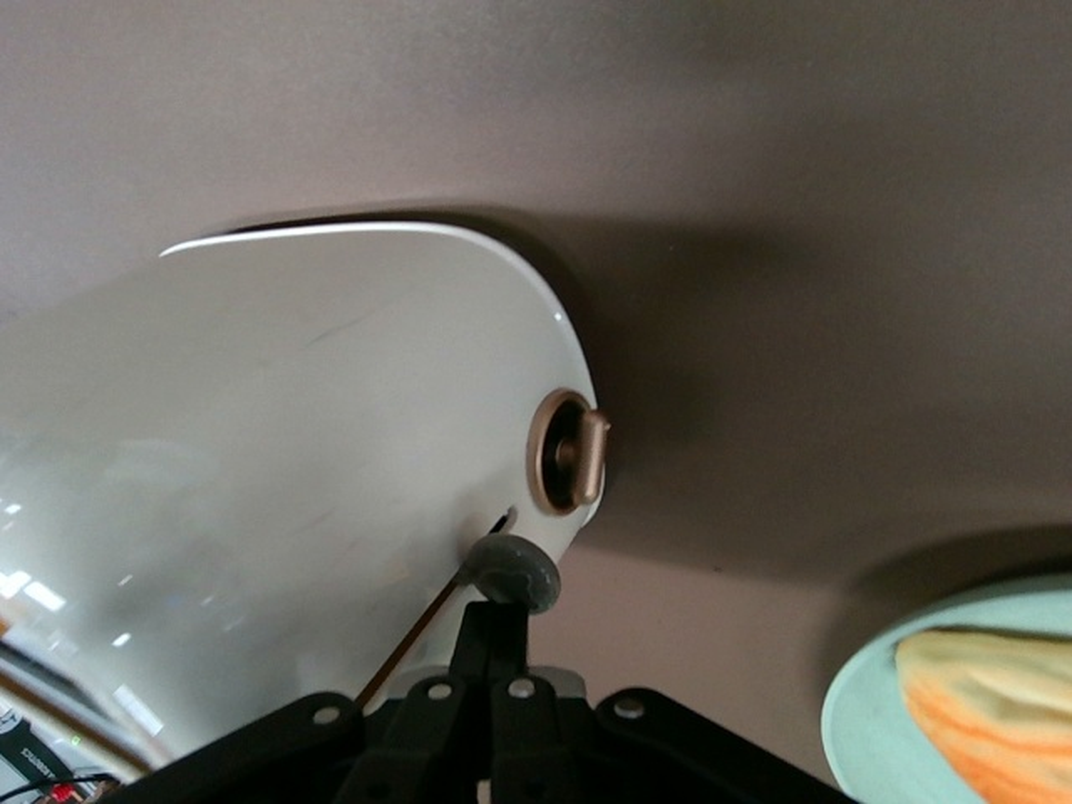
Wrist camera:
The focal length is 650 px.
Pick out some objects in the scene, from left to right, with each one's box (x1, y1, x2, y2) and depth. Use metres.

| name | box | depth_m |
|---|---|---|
| light green plate | [822, 575, 1072, 804] | 0.254 |
| bread slice | [896, 630, 1072, 804] | 0.192 |

